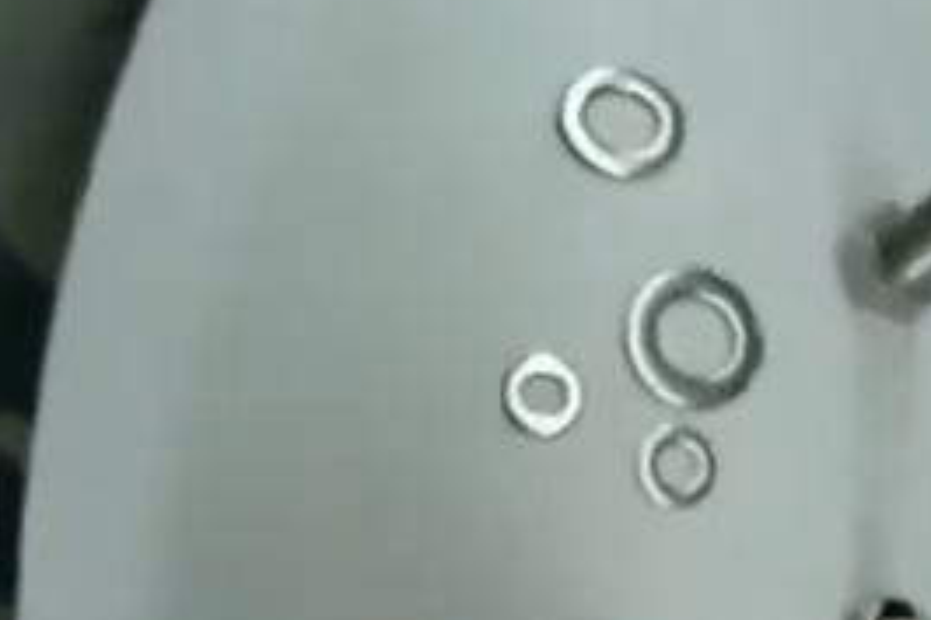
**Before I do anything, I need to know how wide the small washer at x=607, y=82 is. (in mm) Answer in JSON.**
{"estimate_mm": 34}

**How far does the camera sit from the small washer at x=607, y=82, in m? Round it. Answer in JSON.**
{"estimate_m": 0.20}

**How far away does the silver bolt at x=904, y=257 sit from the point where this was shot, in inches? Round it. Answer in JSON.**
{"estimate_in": 7}

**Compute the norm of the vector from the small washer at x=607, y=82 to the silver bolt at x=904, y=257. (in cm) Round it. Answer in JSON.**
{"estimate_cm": 10}

